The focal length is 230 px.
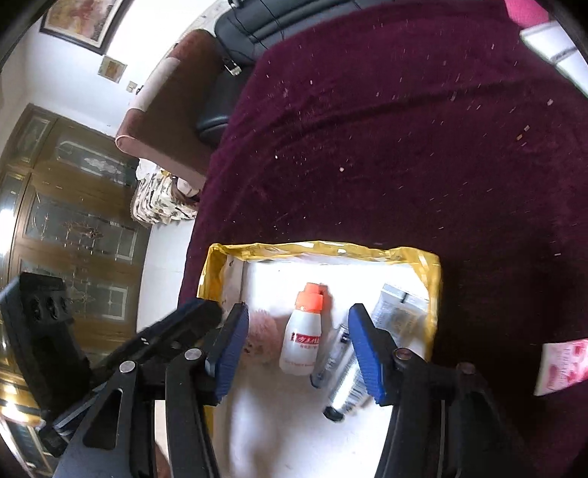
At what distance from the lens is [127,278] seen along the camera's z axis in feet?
7.32

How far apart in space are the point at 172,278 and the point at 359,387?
6.622 feet

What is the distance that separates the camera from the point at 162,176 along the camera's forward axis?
157.9 cm

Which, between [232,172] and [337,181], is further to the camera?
[232,172]

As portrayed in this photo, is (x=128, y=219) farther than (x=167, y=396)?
Yes

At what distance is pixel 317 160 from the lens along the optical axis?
217 mm

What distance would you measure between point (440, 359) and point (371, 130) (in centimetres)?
19.3

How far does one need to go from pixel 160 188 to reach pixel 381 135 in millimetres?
1782

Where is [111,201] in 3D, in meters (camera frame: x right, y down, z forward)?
(-2.130, -0.468, 2.080)

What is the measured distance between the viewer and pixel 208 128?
1.03m

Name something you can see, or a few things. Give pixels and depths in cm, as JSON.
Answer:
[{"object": "silver printed tube", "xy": [392, 316], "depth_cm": 13.3}, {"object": "yellow-rimmed box", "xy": [432, 293], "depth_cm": 10.0}, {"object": "slim pen-like tube", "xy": [332, 352], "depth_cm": 14.7}, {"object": "fuzzy pink pom-pom", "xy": [262, 341], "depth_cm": 17.0}, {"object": "white bottle", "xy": [302, 344], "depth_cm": 14.7}]

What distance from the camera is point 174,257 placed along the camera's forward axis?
6.151 ft

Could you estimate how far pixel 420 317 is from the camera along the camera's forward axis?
12.3 cm

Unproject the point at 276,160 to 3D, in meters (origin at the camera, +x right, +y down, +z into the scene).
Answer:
(-0.020, -0.088, 0.250)

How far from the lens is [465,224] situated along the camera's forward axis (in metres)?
0.13

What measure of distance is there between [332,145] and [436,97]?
4.58 inches

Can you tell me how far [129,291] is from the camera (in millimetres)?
2238

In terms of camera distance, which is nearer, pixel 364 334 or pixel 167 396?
pixel 167 396
